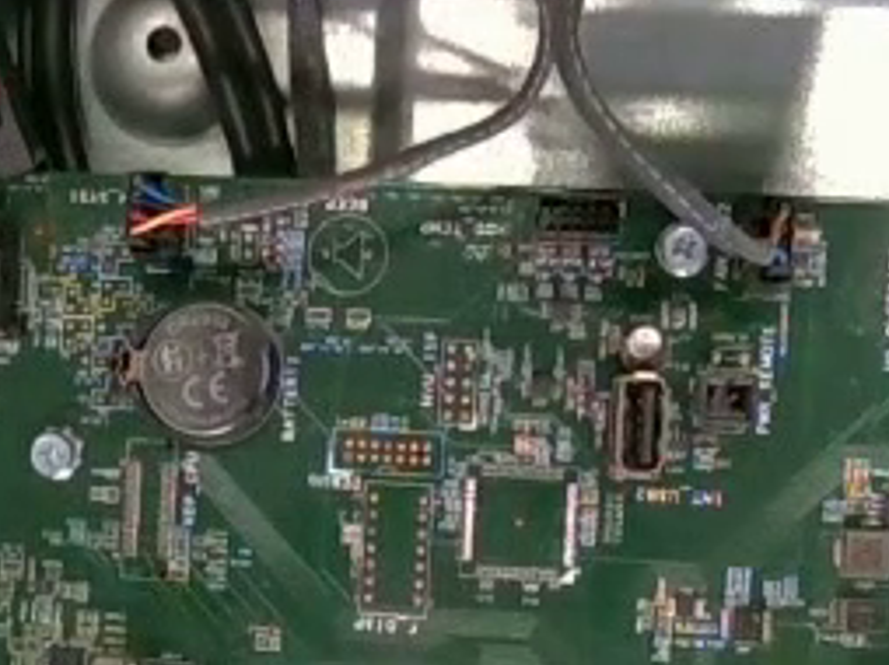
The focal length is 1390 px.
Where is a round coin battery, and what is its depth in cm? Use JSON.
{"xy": [190, 365], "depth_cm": 20.9}
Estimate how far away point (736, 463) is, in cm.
20.6
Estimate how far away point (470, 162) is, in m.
0.221
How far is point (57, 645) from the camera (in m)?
0.217
